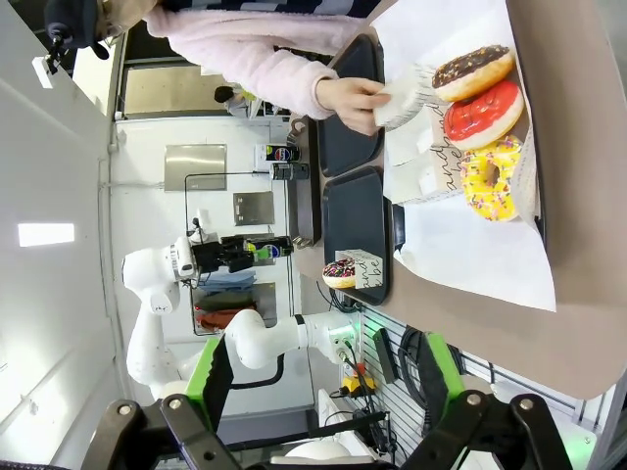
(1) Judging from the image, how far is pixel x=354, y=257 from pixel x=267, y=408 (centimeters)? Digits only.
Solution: 455.5
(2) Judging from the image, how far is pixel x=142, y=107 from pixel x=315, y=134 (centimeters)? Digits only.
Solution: 398.7
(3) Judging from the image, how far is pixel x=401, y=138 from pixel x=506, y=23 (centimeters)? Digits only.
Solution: 21.9
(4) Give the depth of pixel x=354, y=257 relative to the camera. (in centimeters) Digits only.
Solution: 68.0
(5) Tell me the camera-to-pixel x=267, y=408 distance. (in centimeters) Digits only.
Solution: 454.7
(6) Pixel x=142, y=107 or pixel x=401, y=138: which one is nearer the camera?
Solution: pixel x=401, y=138
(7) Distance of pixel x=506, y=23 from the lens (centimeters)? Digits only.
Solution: 29.4
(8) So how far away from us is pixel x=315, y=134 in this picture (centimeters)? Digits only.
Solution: 98.5
